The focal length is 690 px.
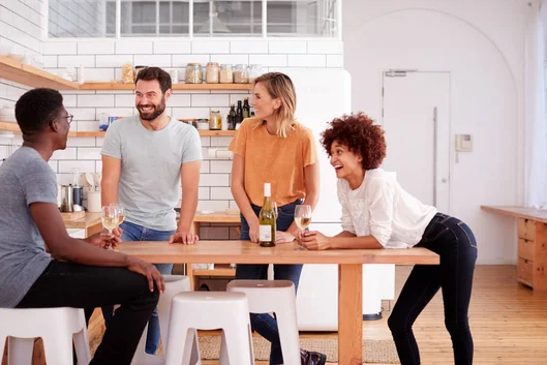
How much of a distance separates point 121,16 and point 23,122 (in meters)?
3.30

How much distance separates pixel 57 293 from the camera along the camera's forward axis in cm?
248

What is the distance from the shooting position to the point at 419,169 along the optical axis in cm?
799

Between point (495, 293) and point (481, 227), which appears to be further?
point (481, 227)

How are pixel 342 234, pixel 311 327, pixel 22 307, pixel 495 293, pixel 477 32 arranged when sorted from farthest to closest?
pixel 477 32, pixel 495 293, pixel 311 327, pixel 342 234, pixel 22 307

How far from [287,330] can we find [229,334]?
356 mm

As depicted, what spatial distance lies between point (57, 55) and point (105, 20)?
484 mm

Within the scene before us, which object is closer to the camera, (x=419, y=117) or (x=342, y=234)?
(x=342, y=234)

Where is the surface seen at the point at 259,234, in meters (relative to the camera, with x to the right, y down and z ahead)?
(-0.06, 0.23, 3.03)

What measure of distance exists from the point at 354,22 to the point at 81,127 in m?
3.63

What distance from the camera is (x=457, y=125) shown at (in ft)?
26.2

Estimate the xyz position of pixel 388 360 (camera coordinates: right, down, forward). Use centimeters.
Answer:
(69, 107, 415)

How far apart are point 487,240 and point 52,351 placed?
6.40 metres

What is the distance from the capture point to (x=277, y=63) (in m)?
5.56

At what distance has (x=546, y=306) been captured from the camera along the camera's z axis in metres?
5.70

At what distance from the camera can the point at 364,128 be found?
9.02ft

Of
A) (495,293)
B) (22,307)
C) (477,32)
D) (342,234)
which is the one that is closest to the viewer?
(22,307)

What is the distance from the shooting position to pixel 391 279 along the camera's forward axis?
17.9 feet

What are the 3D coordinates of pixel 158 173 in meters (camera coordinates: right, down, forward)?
(-0.53, -0.04, 3.21)

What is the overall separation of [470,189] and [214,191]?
3.65 meters

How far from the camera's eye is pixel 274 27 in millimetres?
5593

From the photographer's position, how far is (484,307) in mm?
5634

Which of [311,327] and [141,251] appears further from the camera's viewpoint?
[311,327]
